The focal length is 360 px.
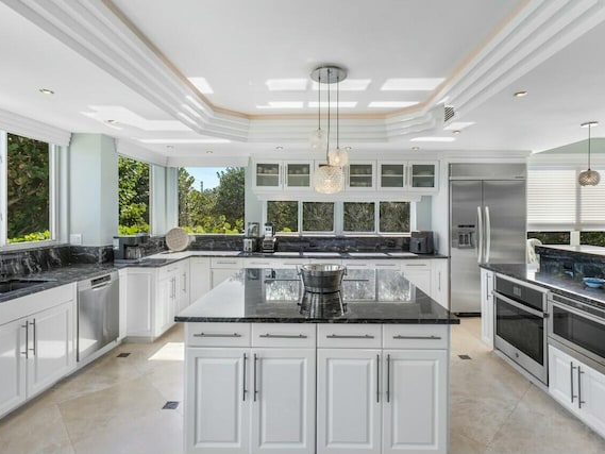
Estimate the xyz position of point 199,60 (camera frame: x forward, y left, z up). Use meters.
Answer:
(2.80, 0.79, 1.29)

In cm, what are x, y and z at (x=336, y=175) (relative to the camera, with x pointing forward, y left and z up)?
(276, -27, 39)

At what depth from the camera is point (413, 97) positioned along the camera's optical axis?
357 centimetres

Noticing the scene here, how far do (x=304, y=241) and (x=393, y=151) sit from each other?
6.31 feet

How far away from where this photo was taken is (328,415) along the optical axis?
75.8 inches

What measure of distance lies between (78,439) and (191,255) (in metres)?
2.95

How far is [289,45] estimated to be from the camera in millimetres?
2499

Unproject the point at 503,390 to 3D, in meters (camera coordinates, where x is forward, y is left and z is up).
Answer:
(2.89, -1.66, -1.35)

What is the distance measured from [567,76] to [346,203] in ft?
12.0

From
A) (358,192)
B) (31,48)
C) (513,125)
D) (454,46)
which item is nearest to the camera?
(31,48)

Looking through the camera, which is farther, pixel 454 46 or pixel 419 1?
pixel 454 46

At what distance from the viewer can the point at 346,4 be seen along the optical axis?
79.7 inches

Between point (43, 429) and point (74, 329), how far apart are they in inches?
36.4

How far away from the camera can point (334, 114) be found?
4121 mm

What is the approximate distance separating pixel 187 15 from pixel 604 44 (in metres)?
2.39

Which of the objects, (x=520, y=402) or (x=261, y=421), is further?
(x=520, y=402)

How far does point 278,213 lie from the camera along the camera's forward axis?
576 cm

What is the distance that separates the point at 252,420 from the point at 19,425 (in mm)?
1777

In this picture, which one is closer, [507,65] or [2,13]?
[2,13]

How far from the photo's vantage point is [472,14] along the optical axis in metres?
2.10

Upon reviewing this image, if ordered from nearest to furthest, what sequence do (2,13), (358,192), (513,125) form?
(2,13) < (513,125) < (358,192)

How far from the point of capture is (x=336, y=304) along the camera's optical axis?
214 centimetres

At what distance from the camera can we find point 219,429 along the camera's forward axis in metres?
1.95
